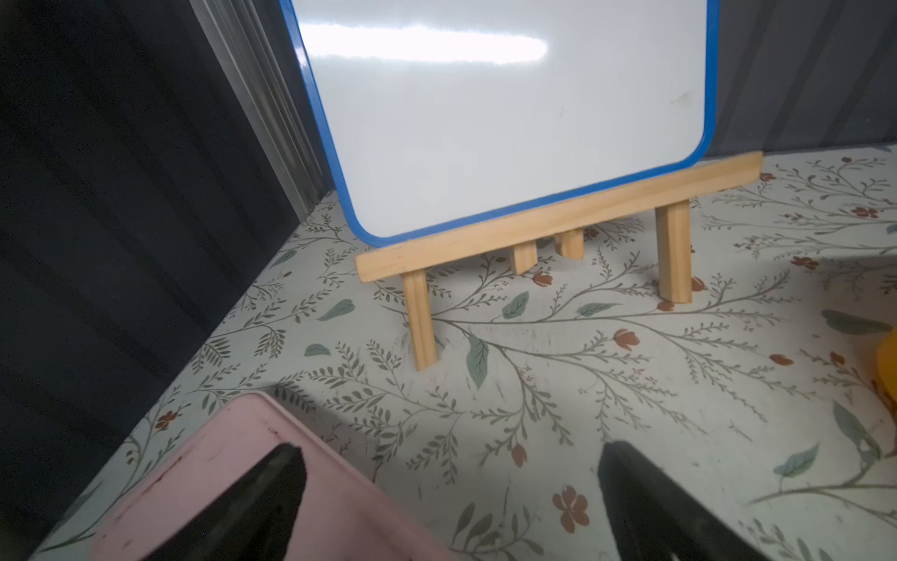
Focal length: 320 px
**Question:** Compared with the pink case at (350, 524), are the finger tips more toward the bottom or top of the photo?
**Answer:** top

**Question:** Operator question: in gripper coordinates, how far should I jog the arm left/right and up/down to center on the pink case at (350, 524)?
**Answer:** left: 4.1cm, then down: 5.6cm

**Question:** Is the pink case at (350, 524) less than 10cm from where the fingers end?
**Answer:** yes

